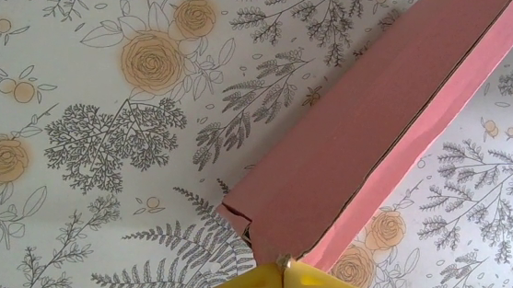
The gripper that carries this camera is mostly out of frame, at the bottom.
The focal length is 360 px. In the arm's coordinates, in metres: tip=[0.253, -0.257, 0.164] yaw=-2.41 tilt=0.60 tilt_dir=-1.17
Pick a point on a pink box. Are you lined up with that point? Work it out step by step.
Pink box: pixel (482, 9)
Where the gripper would land, going straight down: (235, 226)
Gap right in the image ≈ 0.098 m
Gap up in the image ≈ 0.102 m
Image right, in the arm's axes = (cos(yaw), sin(yaw)) = (cos(-2.41), sin(-2.41)) = (-0.744, -0.668)
Image up, in the arm's axes = (-sin(yaw), cos(yaw)) = (0.668, -0.744)
Move = gap right × image right + gap up × image up = 0.098 × (-0.744, -0.668) + 0.102 × (0.668, -0.744) = (-0.005, -0.141) m
New position = tip + move = (0.253, -0.257) + (-0.005, -0.141) = (0.248, -0.398) m
Distance to move = √((-0.005)² + (-0.141)²) = 0.141 m
Lined up (within 0.02 m)? 0.141 ≥ 0.02, so no
